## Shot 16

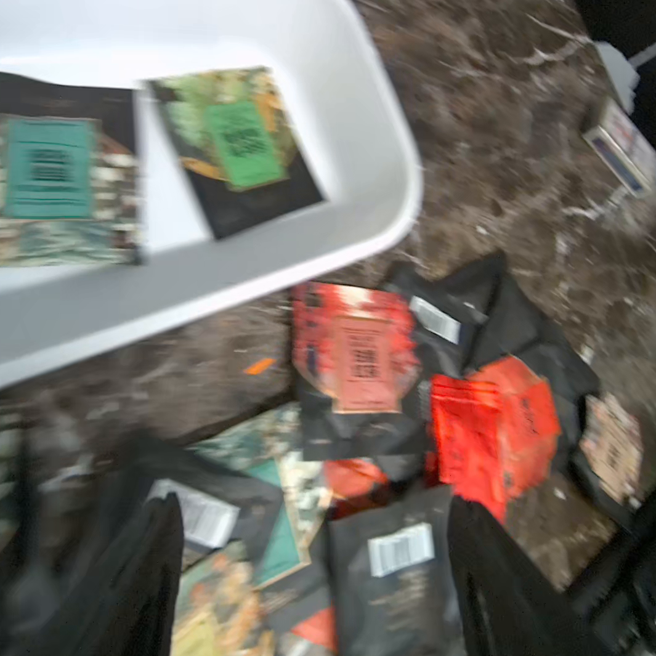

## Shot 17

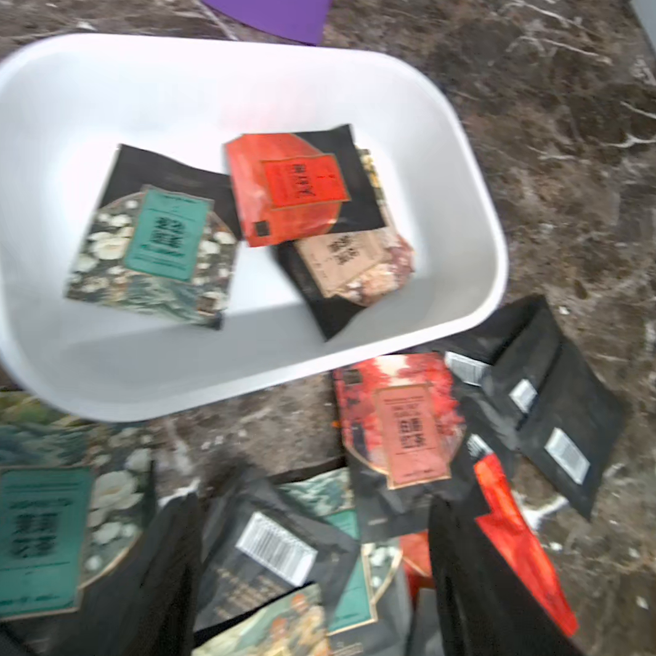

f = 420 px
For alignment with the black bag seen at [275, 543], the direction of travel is left.
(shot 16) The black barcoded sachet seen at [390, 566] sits 147 mm from the gripper's fingertips.
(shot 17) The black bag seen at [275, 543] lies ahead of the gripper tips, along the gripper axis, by 61 mm.
